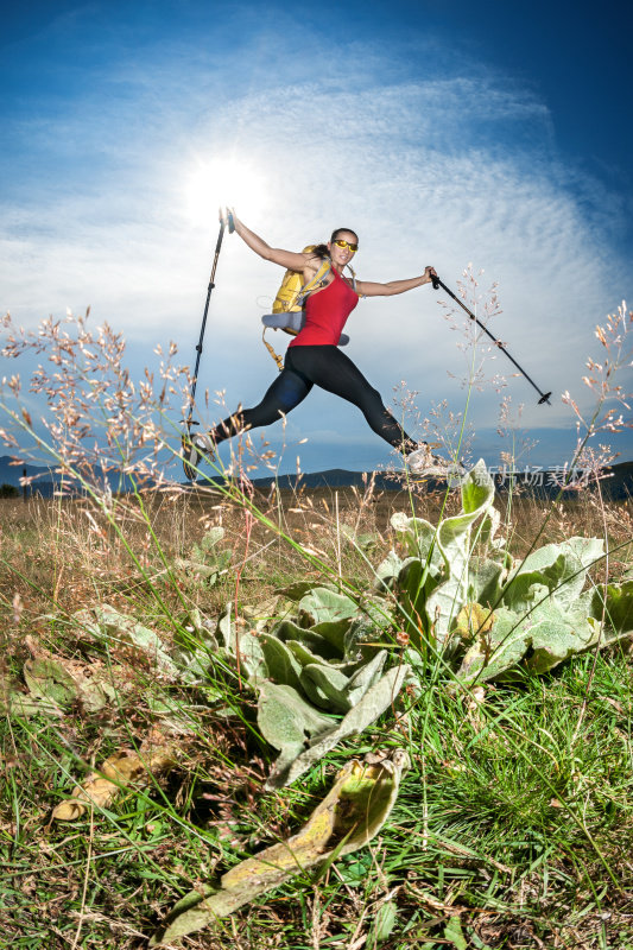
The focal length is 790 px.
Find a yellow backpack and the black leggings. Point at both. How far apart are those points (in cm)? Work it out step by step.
Yellow backpack: pixel (296, 303), depth: about 348.2 cm
Black leggings: pixel (330, 381), depth: about 353.8 cm
Gap across the image: about 37.2 cm
Depth gap = 353.8 - 348.2 = 5.6 cm
Distance = sqrt(gap across the image^2 + depth gap^2) = sqrt(37.2^2 + 5.6^2) = 37.6 cm
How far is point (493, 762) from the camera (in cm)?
123.3
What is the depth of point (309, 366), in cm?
353.3
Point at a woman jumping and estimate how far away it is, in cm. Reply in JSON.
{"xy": [321, 354], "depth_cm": 351.3}
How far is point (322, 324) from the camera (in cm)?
350.5
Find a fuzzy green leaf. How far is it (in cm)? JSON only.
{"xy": [342, 728], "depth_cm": 117.5}
